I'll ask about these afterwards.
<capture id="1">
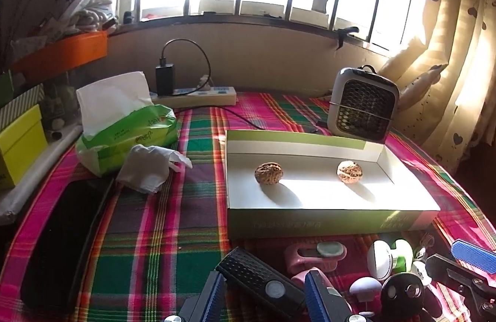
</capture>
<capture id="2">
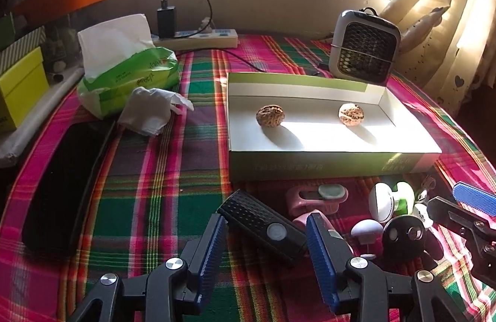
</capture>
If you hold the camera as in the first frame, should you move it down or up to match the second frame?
down

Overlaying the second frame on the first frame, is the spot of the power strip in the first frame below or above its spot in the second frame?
below

